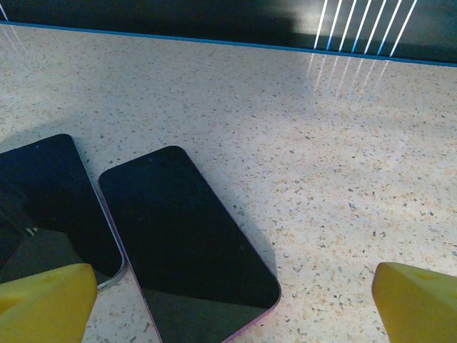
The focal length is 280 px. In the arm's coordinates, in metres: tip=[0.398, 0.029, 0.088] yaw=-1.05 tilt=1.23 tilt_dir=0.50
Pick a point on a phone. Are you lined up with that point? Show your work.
Phone: pixel (207, 284)
Where the gripper would land, going straight down: (227, 335)
Gap right in the image ~ -0.011 m
Gap up in the image ~ 0.026 m
Image right, in the arm's axes = (cos(yaw), sin(yaw)) = (cos(-1.05), sin(-1.05)) = (0.498, -0.867)
Image up, in the arm's axes = (-sin(yaw), cos(yaw)) = (0.867, 0.498)
Move = gap right * image right + gap up * image up = -0.011 * (0.498, -0.867) + 0.026 * (0.867, 0.498) = (0.017, 0.022) m
Target = tip + move = (0.398, 0.029) + (0.017, 0.022) = (0.415, 0.051) m
Length of the move = sqrt(0.017**2 + 0.022**2) = 0.028 m
Lined up (within 0.02 m)? 0.028 >= 0.02, so no
